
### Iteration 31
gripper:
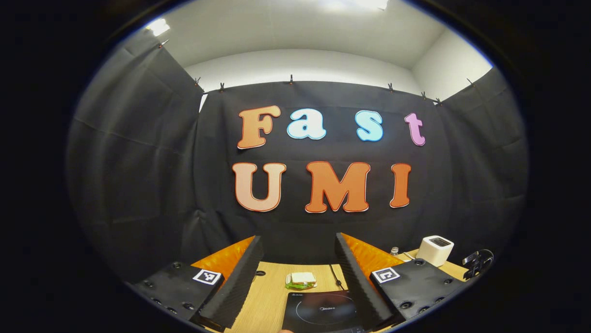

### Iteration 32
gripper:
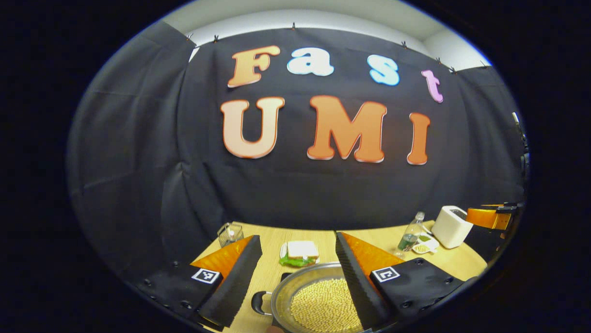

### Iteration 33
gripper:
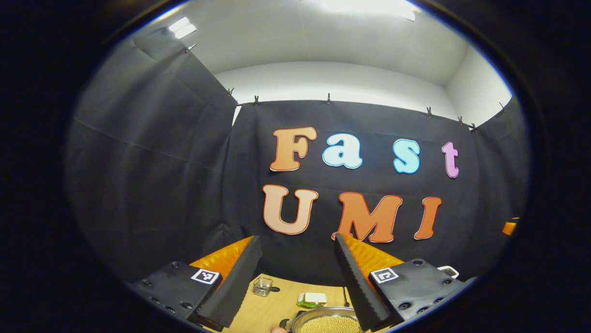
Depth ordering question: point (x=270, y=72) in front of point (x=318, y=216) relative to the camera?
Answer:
no
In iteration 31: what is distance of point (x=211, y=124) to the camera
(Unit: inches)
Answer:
roughly 34.5 inches
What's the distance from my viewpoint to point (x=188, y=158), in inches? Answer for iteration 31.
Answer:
roughly 29.8 inches
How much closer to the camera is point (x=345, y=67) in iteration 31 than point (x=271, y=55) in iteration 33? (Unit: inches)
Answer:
22.7 inches
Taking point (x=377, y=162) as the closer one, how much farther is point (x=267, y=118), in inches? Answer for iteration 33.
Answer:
roughly 10.8 inches
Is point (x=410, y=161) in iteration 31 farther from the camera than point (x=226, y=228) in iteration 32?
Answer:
yes
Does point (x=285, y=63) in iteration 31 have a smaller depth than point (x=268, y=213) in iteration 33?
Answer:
no
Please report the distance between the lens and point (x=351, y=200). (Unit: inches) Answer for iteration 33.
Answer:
roughly 28.2 inches
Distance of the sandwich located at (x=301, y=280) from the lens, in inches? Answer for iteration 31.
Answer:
roughly 19.8 inches
